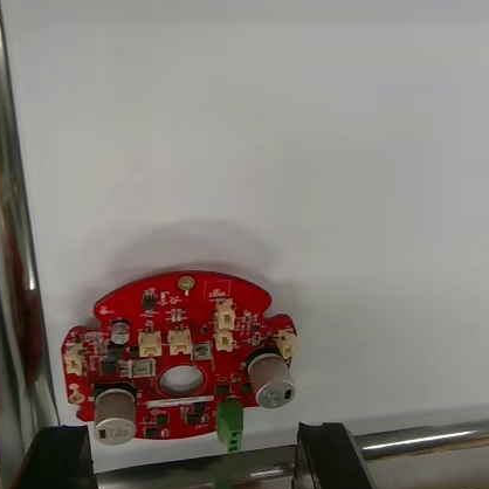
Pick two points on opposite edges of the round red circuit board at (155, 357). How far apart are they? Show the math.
Physical size: about 8.8 cm
Opposite edges: (65, 370), (292, 339)
Size in the image = sqrt((292 - 65)^2 + (370 - 339)^2) = 229 px
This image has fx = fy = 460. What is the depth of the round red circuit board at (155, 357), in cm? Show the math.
Depth = focal length * physical size / size in the image = 460 * 8.8 / 229 = 17.7 cm
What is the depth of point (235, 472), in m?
0.21
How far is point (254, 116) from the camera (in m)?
0.16
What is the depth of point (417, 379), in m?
0.21
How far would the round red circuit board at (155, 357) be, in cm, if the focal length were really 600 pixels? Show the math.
Depth = focal length * physical size / size in the image = 600 * 8.8 / 229 = 23.1 cm
